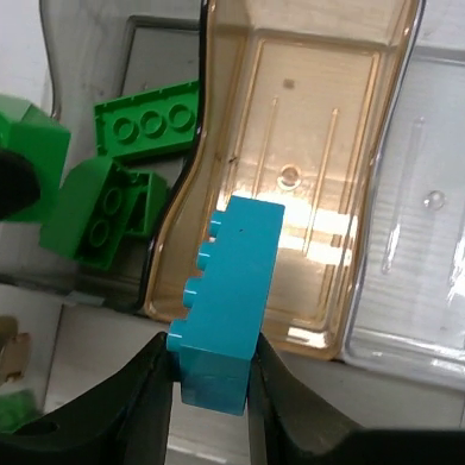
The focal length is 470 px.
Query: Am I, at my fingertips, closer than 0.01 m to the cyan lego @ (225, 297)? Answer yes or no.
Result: no
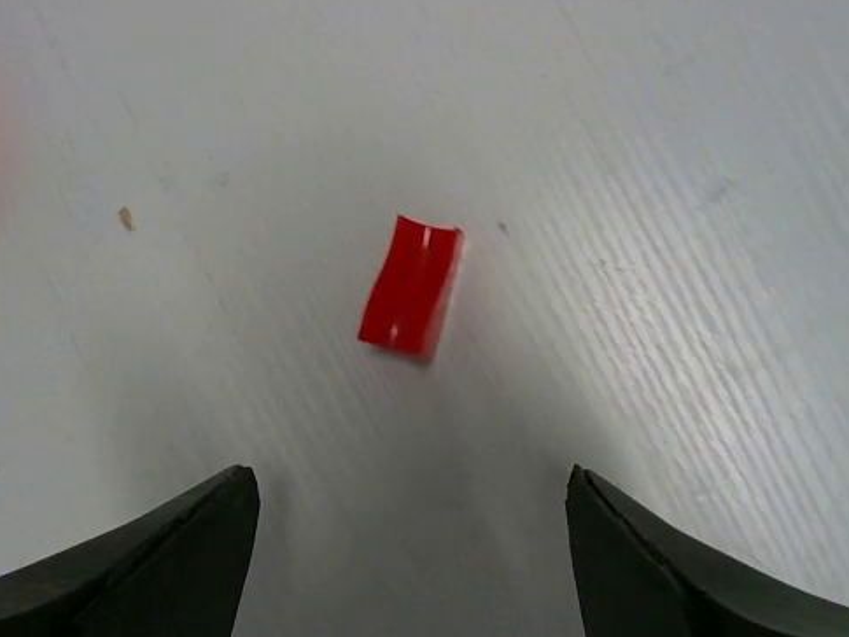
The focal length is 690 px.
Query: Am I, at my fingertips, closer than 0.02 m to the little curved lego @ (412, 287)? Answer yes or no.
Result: no
